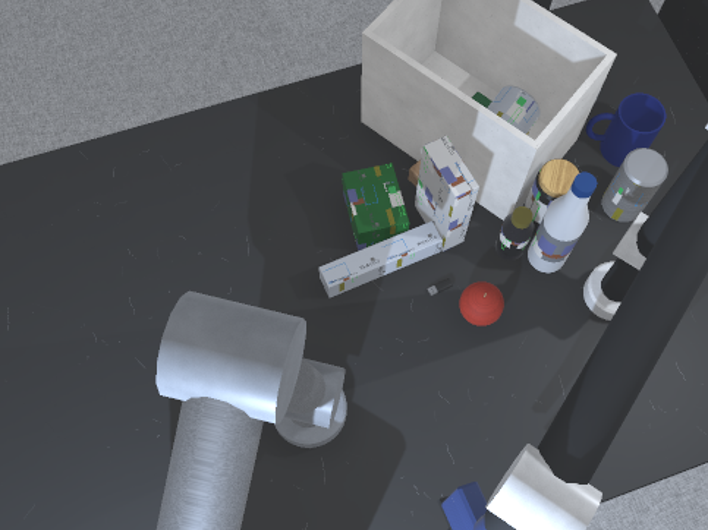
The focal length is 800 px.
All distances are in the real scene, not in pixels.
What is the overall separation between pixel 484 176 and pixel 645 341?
0.600 meters

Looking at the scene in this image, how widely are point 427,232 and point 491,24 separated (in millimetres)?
338

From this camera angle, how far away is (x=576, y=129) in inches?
50.16

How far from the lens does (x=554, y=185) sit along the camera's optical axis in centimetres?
115.3

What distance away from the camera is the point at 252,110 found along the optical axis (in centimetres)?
137.1

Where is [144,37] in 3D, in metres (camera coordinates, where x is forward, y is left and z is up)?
(2.268, 0.570, 0.618)

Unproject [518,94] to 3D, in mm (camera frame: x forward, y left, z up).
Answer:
(1251, -253, 262)

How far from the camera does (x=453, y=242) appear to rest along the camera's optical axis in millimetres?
1252

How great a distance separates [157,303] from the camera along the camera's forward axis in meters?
1.232

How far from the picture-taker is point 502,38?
127.2 centimetres

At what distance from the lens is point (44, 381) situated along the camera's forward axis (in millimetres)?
1184

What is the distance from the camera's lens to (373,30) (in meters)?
1.162

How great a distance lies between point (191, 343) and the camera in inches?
22.49

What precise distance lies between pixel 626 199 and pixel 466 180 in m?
0.283

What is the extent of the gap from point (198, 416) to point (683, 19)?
1.324m

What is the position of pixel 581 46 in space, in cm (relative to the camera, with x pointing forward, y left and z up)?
(116.7, -32.6, 31.3)
